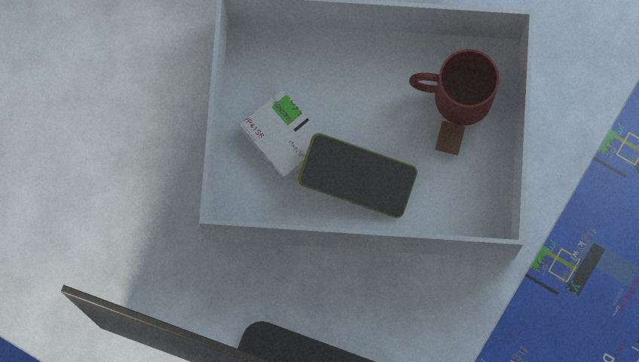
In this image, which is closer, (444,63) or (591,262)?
(444,63)

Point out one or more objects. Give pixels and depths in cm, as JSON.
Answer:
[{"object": "box", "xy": [280, 133], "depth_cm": 234.3}, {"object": "block", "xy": [450, 138], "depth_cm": 234.8}]

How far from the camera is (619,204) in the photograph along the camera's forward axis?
314.3 cm

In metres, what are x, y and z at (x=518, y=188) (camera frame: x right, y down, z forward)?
(0.251, 0.010, 2.281)

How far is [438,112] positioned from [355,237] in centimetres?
22.9

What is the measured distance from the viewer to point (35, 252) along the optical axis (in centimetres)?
234.7

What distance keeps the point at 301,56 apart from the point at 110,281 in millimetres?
388

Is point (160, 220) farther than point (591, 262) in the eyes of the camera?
No

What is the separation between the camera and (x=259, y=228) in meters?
2.239

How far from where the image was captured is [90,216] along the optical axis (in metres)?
2.356

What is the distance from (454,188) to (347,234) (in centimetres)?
19.1

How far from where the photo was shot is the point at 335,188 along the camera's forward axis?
2.316 metres

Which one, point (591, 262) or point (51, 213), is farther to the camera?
point (591, 262)

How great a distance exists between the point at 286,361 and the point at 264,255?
5.59 inches

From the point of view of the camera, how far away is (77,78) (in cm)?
239.3

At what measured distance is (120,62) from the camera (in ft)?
7.861

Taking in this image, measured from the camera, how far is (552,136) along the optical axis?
2.370 metres

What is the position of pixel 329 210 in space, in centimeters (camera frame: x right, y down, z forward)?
(1.3, 3.8, 235.1)
